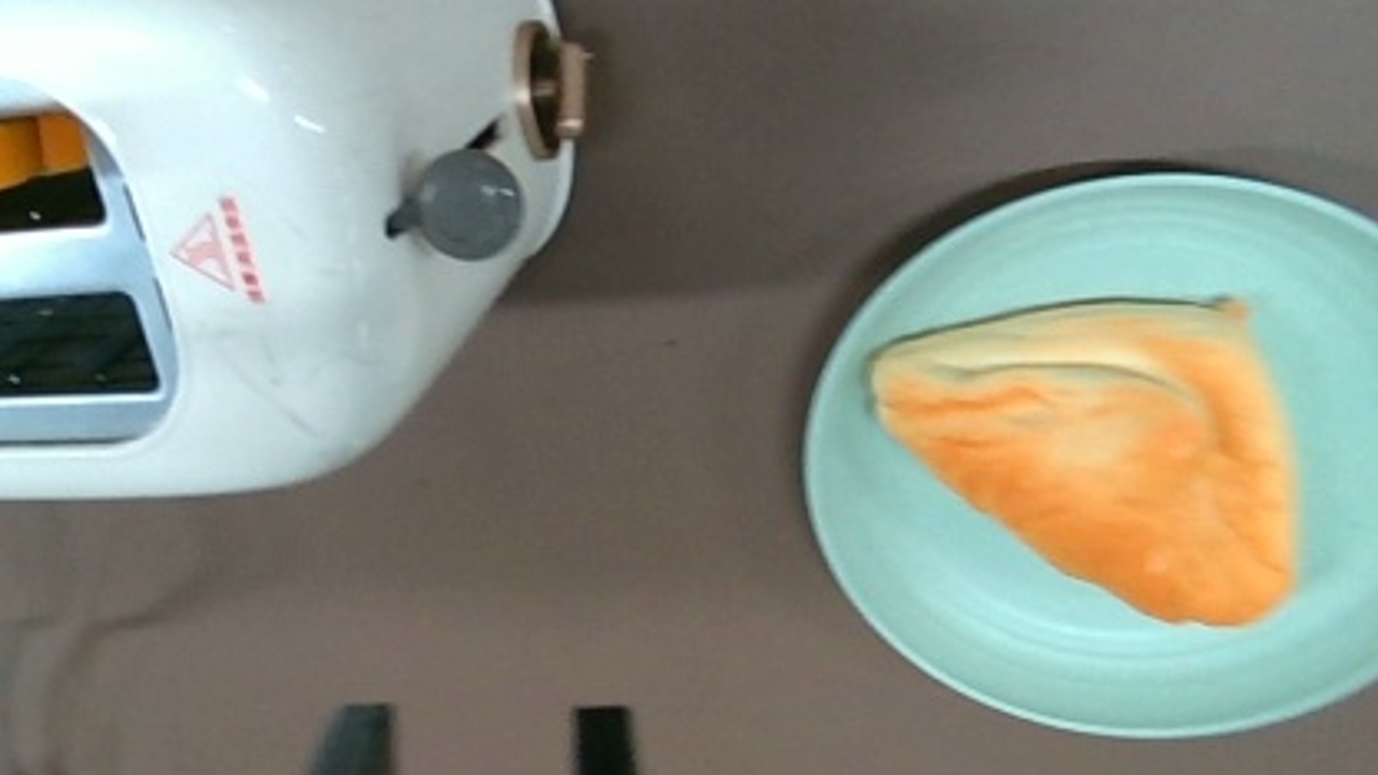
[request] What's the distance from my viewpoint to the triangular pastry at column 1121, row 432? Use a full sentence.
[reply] Seen from the camera, the triangular pastry at column 1121, row 432 lies at a depth of 36.1cm.
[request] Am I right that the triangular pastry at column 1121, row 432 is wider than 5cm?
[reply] yes
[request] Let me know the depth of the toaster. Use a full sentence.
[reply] Relative to the camera, the toaster sits at a depth of 25.8cm.
